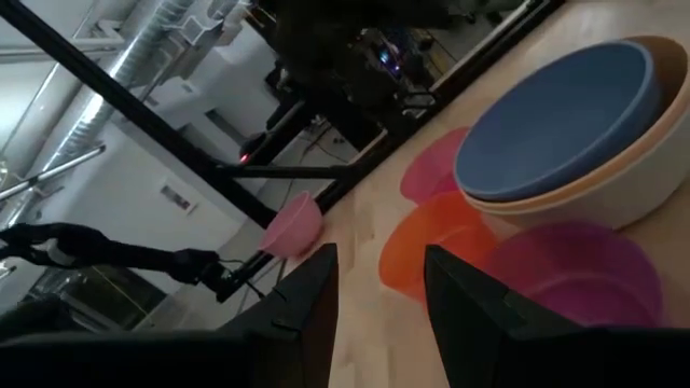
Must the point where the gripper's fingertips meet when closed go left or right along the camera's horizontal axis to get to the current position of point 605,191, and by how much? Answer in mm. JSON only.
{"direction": "right", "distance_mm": 144}

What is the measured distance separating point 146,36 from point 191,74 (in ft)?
2.346

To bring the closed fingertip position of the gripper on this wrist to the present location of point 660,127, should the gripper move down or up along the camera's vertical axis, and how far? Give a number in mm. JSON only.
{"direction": "up", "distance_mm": 56}

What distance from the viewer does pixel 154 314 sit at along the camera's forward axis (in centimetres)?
465.8

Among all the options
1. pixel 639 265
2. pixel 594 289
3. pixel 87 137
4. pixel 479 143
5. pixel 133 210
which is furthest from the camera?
pixel 133 210

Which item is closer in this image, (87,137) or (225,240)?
(87,137)

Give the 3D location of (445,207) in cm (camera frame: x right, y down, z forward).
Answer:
(10.4, 1.3, 36.6)

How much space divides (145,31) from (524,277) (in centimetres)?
488.4

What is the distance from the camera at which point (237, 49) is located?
15.446 ft

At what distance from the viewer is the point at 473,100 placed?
0.606 metres

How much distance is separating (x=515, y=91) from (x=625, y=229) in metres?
0.145

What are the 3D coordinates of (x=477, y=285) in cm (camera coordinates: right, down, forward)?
(2.7, 1.9, 7.3)

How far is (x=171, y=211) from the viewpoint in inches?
194.16

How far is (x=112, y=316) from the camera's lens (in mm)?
4236

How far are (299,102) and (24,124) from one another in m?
4.186

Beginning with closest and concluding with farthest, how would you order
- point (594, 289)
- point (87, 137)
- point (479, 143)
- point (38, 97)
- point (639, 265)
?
1. point (639, 265)
2. point (594, 289)
3. point (479, 143)
4. point (38, 97)
5. point (87, 137)

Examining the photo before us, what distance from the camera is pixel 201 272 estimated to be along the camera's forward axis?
90.0cm

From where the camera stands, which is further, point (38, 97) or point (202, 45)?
point (202, 45)

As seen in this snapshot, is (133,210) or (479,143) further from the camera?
(133,210)

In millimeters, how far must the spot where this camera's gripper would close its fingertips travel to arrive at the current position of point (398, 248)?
283

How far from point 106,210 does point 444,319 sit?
578.5 cm

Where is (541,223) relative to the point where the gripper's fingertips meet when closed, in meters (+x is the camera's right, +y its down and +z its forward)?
(0.123, 0.001, 0.129)

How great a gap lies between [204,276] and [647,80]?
94.0 centimetres

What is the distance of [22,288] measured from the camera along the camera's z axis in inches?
156.06

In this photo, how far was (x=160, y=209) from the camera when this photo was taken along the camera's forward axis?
489.4 cm

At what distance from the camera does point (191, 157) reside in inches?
29.46

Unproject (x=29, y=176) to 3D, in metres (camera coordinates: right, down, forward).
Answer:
(-3.773, -0.223, 4.082)
